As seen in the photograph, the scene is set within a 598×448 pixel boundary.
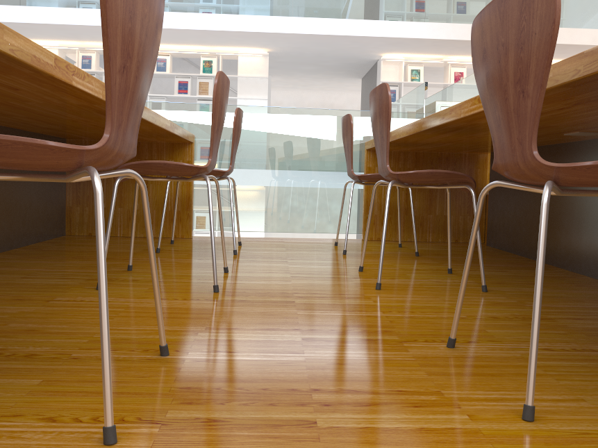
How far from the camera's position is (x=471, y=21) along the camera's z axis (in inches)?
333

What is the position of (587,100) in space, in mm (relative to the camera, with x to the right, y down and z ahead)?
(661, -283, 1408)

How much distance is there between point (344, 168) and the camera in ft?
12.5

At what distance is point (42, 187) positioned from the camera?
3.19 m

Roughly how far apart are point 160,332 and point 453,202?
114 inches

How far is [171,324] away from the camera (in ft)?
4.89

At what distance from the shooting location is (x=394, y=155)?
3.77 metres

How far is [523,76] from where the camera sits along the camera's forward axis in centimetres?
102

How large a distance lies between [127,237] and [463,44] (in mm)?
6539

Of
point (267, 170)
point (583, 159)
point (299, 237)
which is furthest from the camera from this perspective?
point (299, 237)

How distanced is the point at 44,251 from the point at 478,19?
2254 millimetres

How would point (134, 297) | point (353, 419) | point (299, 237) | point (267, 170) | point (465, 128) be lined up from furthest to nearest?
point (299, 237), point (267, 170), point (465, 128), point (134, 297), point (353, 419)

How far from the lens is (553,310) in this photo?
179 cm

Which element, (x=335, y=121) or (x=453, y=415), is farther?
(x=335, y=121)

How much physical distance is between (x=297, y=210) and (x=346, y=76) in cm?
823

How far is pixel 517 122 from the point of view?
107cm

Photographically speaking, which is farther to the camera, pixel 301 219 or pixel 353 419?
pixel 301 219

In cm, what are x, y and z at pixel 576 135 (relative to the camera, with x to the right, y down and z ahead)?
(103, -33, 228)

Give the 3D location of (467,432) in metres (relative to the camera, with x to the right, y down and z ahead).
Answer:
(0.24, 0.30, 0.89)

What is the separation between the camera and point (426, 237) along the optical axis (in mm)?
3814

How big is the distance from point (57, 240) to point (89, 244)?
27cm

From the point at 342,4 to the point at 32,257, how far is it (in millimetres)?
6778

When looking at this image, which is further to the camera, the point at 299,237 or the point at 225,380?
the point at 299,237
